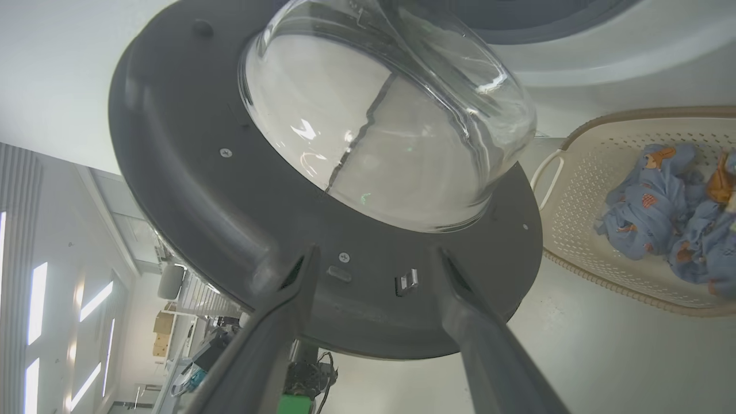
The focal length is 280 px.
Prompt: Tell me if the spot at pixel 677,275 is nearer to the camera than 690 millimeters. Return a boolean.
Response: true

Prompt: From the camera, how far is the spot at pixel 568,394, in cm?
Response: 43.7 centimeters

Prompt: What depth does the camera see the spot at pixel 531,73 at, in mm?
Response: 365 millimeters

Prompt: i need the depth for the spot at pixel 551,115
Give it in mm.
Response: 431 millimeters

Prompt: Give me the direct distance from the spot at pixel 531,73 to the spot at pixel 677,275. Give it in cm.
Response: 31.2 centimeters

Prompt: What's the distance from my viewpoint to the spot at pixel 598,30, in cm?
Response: 25.8 centimeters

